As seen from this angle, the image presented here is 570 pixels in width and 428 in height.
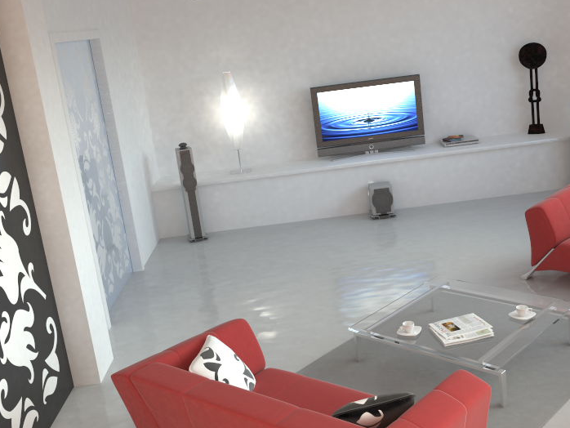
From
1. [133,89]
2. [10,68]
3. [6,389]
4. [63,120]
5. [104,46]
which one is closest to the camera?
[6,389]

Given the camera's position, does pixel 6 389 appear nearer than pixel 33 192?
Yes

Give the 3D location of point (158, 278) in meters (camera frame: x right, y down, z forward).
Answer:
(-1.30, 0.67, 7.54)

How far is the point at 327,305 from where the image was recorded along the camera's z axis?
6264 mm

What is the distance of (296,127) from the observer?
30.3 feet

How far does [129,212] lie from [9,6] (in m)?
3.27

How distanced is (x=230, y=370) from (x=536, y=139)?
5981 millimetres

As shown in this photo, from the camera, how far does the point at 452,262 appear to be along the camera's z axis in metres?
6.87

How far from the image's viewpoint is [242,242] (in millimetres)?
8401

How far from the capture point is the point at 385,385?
4.81 meters

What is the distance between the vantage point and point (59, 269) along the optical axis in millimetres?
5194

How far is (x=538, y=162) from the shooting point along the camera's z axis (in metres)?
8.73

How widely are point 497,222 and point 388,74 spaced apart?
2422 mm

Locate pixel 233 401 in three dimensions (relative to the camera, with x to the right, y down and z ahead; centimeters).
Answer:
(-24, 88, 342)

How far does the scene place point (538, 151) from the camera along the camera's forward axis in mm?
8699

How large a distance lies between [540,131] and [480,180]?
1.03 m

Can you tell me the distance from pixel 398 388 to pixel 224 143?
5.20 meters

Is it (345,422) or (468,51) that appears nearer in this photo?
(345,422)

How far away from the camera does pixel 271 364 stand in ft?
17.5

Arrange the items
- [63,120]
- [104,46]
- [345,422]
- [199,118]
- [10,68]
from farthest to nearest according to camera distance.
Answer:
[199,118] → [104,46] → [63,120] → [10,68] → [345,422]

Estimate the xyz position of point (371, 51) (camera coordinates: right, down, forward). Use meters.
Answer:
(1.09, -2.04, 8.98)

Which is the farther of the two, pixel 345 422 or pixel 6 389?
pixel 6 389

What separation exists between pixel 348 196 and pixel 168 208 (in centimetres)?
220
